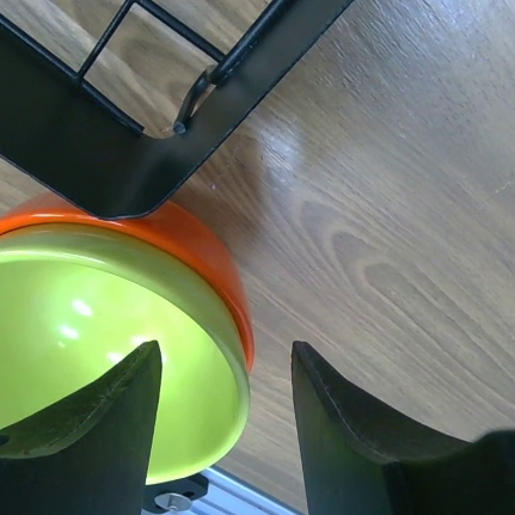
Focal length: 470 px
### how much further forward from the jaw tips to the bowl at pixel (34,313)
1.2 inches

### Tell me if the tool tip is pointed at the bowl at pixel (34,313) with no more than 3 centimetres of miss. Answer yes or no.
No

